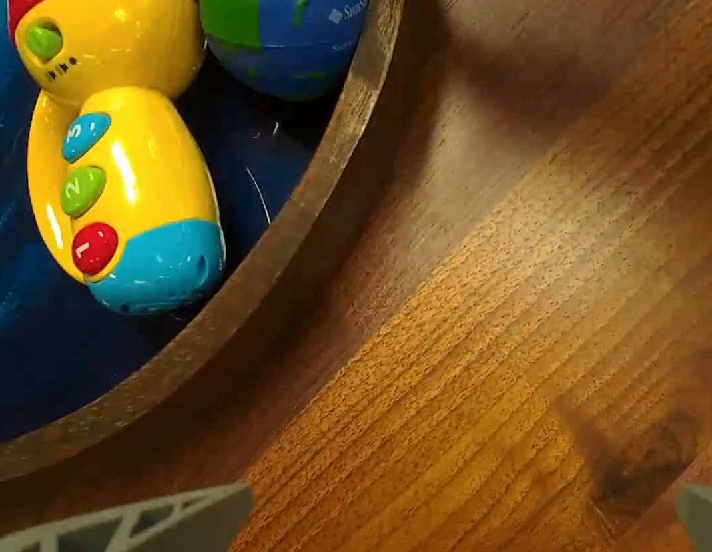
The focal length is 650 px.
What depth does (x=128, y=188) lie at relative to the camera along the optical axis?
23.2 centimetres

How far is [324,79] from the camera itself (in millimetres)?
245

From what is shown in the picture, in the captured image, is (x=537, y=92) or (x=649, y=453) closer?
(x=649, y=453)

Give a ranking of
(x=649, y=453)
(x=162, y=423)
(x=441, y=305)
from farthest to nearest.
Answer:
(x=162, y=423) > (x=441, y=305) > (x=649, y=453)

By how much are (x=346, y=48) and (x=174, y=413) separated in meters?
0.17

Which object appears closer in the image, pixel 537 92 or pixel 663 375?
pixel 663 375

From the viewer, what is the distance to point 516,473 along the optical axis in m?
0.24

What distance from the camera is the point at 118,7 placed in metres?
0.23

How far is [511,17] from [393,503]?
21.2cm

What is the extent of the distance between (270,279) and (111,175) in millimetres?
65

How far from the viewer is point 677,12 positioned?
256 millimetres

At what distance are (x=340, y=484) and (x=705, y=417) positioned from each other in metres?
0.15

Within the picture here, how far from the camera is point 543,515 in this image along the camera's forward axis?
235 mm

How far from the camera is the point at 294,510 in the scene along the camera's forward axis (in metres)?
0.26

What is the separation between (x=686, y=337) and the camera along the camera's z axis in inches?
9.13

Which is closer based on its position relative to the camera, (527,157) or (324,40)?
(324,40)

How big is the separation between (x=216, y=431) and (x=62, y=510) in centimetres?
8.5

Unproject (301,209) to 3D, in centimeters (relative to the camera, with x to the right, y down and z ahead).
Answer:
(-2.0, -2.4, 23.5)

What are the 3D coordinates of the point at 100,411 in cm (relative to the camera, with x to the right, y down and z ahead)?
(-9.5, 4.9, 24.3)

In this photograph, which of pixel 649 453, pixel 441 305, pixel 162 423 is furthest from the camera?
pixel 162 423

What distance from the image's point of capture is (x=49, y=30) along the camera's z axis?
0.766ft

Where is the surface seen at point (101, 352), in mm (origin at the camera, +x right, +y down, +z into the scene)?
(-110, 32, 285)

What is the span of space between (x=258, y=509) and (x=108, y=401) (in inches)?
2.94
